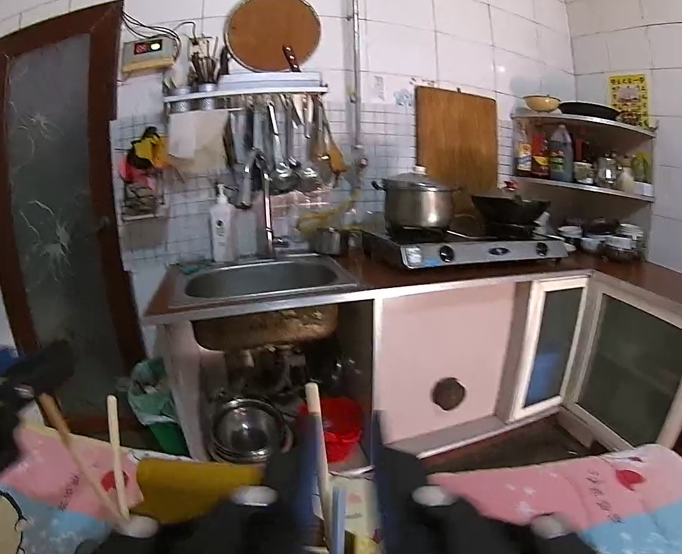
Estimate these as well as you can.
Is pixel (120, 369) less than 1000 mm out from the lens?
no

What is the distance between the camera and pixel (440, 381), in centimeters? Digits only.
125.8

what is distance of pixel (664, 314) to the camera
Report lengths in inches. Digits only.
37.1

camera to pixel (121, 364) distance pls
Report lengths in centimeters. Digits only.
142.8

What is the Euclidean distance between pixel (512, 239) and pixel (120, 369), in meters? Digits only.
1.653

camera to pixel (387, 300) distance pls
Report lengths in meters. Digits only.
1.091

